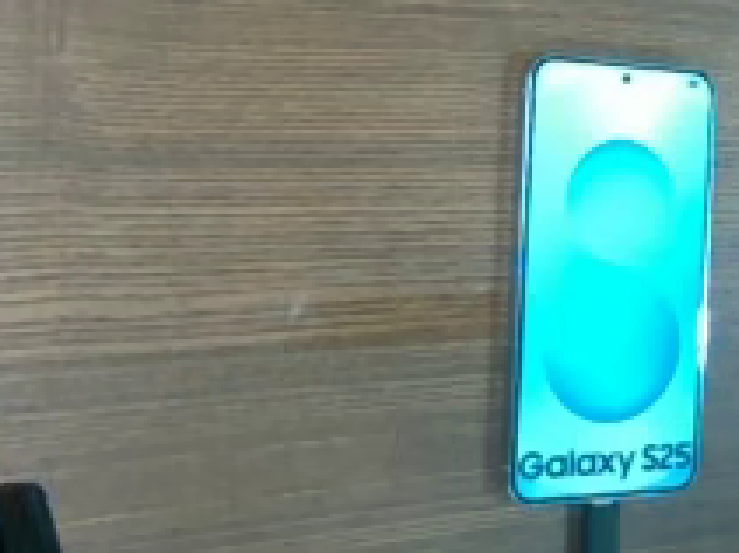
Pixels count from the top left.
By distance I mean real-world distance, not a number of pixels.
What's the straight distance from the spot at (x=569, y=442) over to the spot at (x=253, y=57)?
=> 158 millimetres
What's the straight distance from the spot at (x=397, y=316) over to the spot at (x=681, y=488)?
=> 118 millimetres
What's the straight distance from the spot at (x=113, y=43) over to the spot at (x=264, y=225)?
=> 67 millimetres
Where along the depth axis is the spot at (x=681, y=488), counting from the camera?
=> 391 millimetres
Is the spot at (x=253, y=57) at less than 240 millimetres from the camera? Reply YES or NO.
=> NO
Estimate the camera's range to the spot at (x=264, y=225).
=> 353 millimetres
